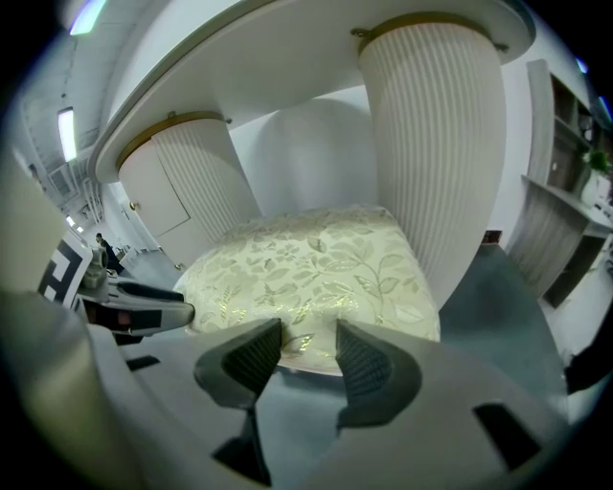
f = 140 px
[INFO] the spot at pixel (x=282, y=156) depth from viewpoint: 593mm
[INFO] the spot at pixel (x=296, y=196) depth value: 703mm
[INFO] range to the spot at pixel (x=213, y=171): 309mm
[INFO] depth reading for the spot at pixel (x=275, y=272): 135mm
[INFO] farther from lens, the spot at pixel (x=216, y=248) or the spot at pixel (x=324, y=317): The spot at pixel (x=216, y=248)
